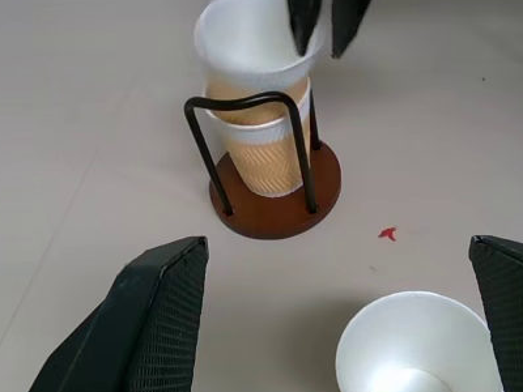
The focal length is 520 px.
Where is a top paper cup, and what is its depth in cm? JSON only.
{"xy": [245, 43], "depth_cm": 33.2}
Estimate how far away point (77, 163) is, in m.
0.466
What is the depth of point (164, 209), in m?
0.413
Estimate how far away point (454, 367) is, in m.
0.291
